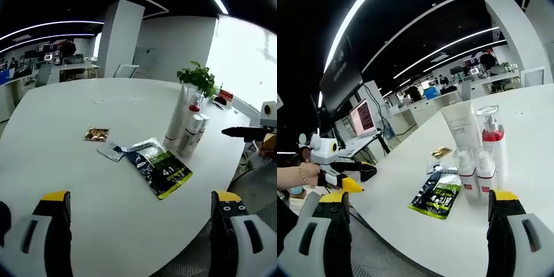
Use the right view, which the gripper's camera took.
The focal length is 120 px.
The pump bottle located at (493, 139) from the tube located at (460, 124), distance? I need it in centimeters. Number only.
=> 6.3
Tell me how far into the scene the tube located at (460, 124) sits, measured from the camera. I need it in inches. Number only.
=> 8.0
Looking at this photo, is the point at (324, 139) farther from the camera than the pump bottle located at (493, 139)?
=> yes
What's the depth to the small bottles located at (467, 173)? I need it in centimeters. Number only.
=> 18.1
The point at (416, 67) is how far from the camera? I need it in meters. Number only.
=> 5.054
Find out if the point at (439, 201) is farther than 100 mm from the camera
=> yes
